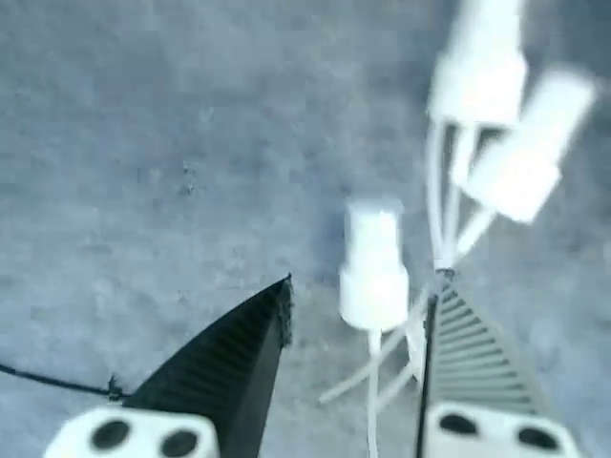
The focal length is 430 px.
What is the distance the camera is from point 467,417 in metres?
0.075

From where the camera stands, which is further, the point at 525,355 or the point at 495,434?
the point at 525,355

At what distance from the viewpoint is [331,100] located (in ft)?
0.428

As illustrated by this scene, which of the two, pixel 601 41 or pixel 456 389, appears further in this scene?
pixel 601 41

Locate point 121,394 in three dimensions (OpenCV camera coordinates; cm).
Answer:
(-7.8, 7.1, 18.5)

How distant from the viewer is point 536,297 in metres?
0.154

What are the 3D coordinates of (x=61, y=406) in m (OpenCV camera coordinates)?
(-0.109, 0.079, 0.193)

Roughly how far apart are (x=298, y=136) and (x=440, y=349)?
7.6 centimetres

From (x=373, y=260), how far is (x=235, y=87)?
0.066m

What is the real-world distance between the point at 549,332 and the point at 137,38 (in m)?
0.172

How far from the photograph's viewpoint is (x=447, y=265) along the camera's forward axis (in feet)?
0.494

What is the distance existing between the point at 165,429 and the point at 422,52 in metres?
0.114

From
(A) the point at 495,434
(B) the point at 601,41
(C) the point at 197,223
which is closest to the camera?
(A) the point at 495,434

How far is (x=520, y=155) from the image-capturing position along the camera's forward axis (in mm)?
117

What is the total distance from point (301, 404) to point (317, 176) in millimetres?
101

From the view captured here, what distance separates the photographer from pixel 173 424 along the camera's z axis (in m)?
0.076

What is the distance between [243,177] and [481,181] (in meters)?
0.073

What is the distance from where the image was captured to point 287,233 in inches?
5.89

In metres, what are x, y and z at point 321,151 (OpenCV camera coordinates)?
(0.005, -0.025, 0.137)

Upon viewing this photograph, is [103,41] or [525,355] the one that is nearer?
[103,41]

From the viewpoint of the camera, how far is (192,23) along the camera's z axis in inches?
4.89

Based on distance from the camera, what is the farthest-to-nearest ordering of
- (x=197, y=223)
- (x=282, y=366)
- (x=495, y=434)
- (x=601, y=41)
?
(x=282, y=366)
(x=197, y=223)
(x=601, y=41)
(x=495, y=434)

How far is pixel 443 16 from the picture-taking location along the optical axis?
11.9 centimetres
